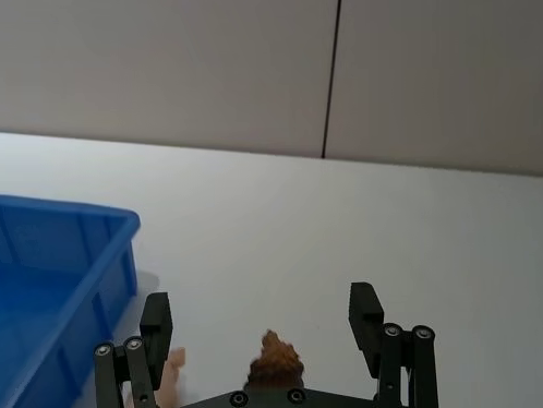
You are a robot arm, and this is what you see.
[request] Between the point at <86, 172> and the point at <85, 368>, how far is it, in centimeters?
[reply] Around 30.3 cm
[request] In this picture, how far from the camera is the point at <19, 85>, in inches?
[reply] Around 22.7 in
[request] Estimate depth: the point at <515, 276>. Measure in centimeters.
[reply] Around 40.8 cm
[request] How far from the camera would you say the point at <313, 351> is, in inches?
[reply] Around 13.1 in
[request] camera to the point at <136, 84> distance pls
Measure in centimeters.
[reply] Around 56.0 cm
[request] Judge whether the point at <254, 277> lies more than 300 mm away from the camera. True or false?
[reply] True
